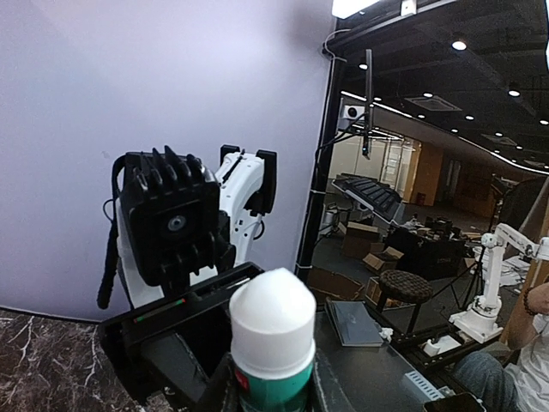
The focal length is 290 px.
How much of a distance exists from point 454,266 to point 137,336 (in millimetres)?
4152

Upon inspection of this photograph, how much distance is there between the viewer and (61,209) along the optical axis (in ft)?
1.869

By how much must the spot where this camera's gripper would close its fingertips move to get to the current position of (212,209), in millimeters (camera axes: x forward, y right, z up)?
(25, -25, 53)

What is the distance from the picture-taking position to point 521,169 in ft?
13.086

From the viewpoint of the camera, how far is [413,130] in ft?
14.145

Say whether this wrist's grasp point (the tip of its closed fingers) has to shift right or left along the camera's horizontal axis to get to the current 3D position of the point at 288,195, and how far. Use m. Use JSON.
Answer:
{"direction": "right", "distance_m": 0.050}

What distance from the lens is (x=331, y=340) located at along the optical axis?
2.273 feet

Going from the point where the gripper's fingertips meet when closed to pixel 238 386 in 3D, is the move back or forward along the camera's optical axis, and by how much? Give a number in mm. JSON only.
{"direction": "back", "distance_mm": 20}

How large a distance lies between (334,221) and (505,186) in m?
2.370

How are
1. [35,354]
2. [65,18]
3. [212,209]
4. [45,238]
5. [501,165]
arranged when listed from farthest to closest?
[501,165] > [45,238] > [65,18] > [35,354] > [212,209]

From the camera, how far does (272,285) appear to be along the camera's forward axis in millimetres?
69

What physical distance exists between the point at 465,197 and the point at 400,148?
144.6 cm

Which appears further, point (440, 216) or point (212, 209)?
point (440, 216)

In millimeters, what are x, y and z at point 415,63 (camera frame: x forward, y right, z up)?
(3446, 2086, 2026)

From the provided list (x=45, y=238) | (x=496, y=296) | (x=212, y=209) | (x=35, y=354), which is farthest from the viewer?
(x=496, y=296)

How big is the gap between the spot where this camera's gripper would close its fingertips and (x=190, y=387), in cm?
4.2

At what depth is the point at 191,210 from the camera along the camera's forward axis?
0.363 feet

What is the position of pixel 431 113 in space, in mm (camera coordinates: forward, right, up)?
(4231, 2732, 1558)

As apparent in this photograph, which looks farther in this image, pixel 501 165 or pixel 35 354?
pixel 501 165

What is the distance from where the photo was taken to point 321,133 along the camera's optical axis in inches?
28.02

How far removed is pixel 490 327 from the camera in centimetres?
66.6

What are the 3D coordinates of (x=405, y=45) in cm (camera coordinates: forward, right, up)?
(317.4, 181.1, 212.6)

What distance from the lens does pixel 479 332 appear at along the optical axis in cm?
66.8

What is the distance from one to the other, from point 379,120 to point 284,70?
434.0cm

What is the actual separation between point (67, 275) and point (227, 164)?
0.524 metres

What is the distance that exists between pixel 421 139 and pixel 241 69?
456.0 cm

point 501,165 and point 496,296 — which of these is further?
point 501,165
